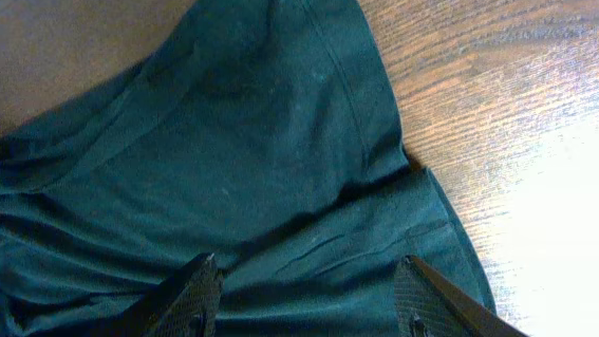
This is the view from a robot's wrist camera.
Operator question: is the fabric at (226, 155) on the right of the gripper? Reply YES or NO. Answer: NO
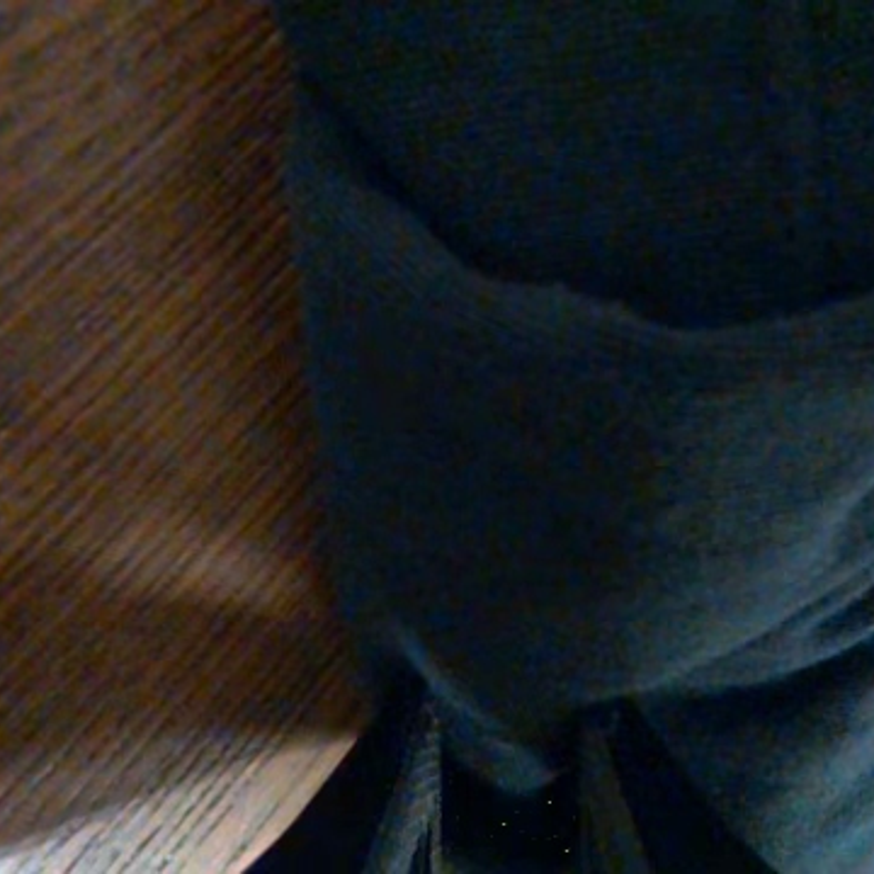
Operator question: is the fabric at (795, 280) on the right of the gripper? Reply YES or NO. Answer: YES
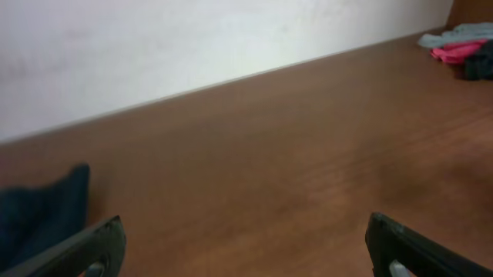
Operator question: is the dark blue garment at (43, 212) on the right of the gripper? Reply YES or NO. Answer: NO
